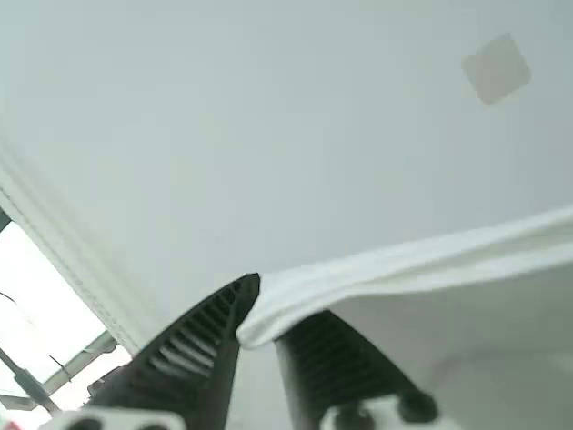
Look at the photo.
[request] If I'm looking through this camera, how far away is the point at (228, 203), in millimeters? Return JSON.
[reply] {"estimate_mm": 543}
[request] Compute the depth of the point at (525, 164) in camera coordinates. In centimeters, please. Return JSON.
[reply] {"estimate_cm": 56.4}
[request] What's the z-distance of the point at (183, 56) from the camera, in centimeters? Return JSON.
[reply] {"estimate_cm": 52.0}
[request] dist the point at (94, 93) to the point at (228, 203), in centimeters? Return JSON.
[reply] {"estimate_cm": 21.7}
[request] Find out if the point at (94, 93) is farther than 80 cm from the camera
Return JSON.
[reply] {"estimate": false}
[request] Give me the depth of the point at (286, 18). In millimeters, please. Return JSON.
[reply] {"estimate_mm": 522}
